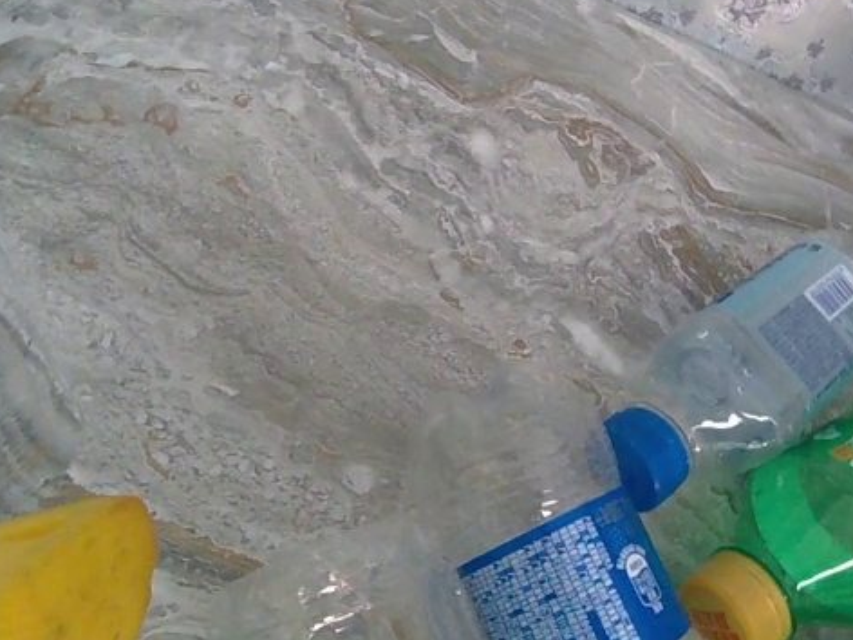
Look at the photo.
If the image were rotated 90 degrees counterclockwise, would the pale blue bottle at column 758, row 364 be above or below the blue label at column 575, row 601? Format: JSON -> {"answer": "above"}
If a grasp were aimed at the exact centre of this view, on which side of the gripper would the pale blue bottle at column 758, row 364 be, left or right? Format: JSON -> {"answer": "right"}
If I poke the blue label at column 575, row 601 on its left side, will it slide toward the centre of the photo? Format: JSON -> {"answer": "no"}
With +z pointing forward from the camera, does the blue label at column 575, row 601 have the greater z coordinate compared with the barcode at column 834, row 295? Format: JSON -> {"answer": "no"}
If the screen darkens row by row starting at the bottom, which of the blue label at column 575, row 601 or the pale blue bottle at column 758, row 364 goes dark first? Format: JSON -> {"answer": "the blue label"}
